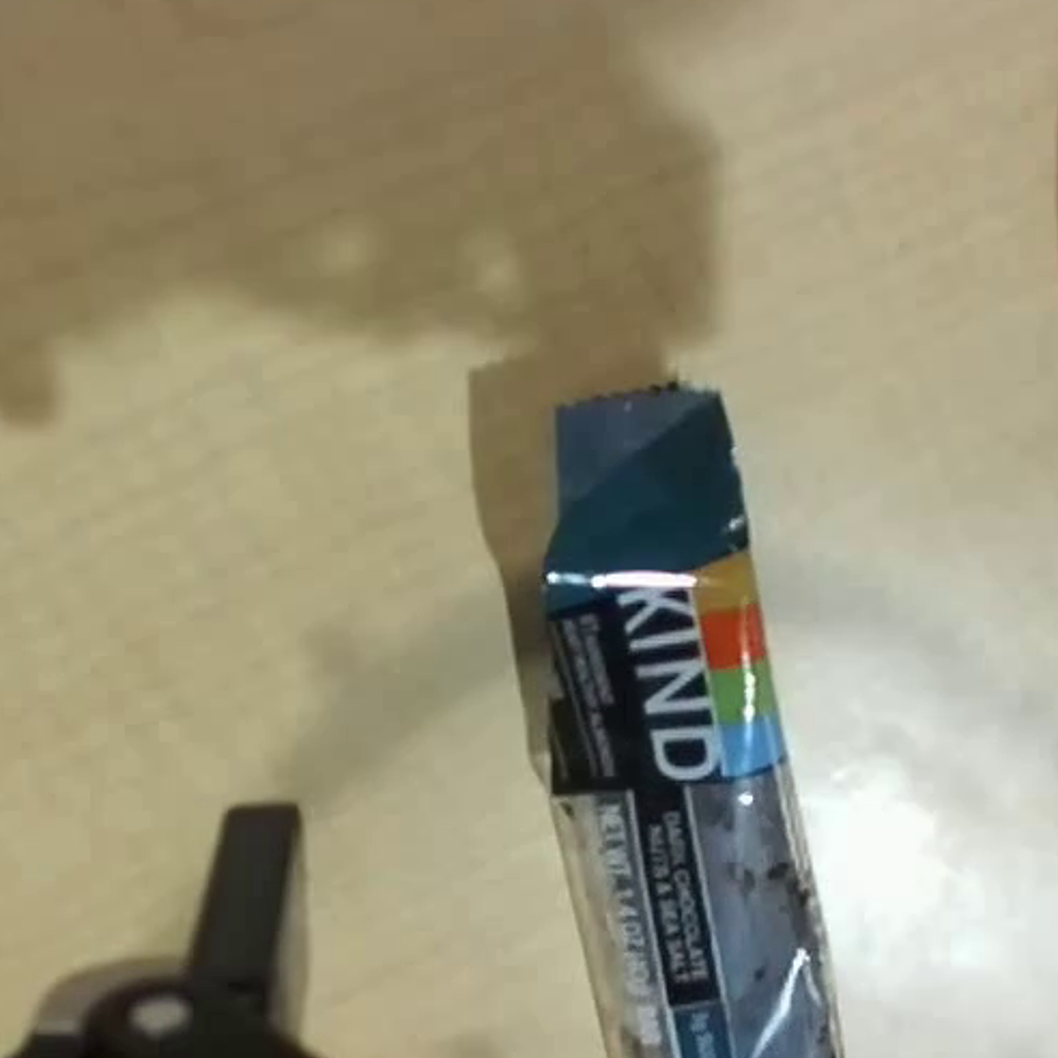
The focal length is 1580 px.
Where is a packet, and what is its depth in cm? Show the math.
Location: (682, 859)
Endpoints: (557, 831), (791, 787)
Size in pixels = sqrt((791 - 557)**2 + (831 - 787)**2) = 238 px
Real size ~ 4.0 cm
Depth = focal length * real size / size in pixels = 1580 * 4.0 / 238 = 26.6 cm
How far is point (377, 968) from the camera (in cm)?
28.5
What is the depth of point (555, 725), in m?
0.260
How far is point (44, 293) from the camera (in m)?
0.252
